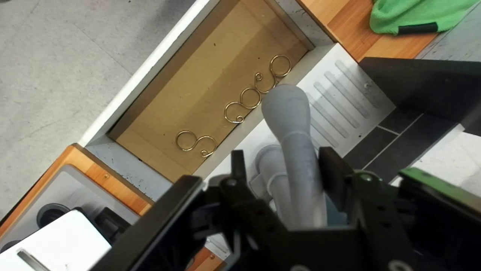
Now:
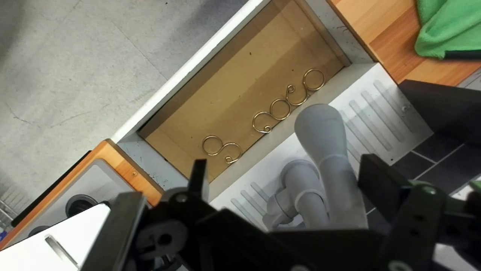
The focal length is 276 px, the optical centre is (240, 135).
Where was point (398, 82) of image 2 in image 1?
[358, 61]
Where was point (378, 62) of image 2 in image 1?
[337, 42]
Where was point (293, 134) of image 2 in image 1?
[262, 120]
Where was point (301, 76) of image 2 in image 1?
[267, 63]
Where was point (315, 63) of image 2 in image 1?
[280, 49]
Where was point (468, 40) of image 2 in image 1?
[419, 14]
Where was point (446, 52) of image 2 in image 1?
[399, 27]
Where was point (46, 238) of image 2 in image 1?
[19, 253]
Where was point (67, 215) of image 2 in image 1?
[38, 226]
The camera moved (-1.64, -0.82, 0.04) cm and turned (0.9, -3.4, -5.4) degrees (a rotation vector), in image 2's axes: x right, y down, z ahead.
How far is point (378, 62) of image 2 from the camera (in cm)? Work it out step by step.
Same point in image 1: (337, 42)
Lens distortion: small
Without the rotation = (337, 42) rotated by (-0.9, 3.4, 5.4) degrees = (364, 55)
Parallax in x = 364 - 378 = -14 px
Pixels from centre = 364 - 240 = 124 px
Depth = (focal length · move right - pixels from centre · move ahead) / parallax = (276 · (-1.64) - 124 · 0.04) / (-14) = (-452.64 - 4.96) / (-14) = -457.6 / (-14) = 32.7 cm
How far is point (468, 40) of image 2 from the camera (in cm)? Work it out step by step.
Same point in image 1: (419, 14)
Lens distortion: small
Without the rotation = (419, 14) rotated by (-0.9, 3.4, 5.4) degrees = (453, 33)
Parallax in x = 453 - 468 = -15 px
Pixels from centre = 453 - 240 = 213 px
Depth = (focal length · move right - pixels from centre · move ahead) / parallax = (276 · (-1.64) - 213 · 0.04) / (-15) = (-452.64 - 8.52) / (-15) = -461.16 / (-15) = 30.7 cm
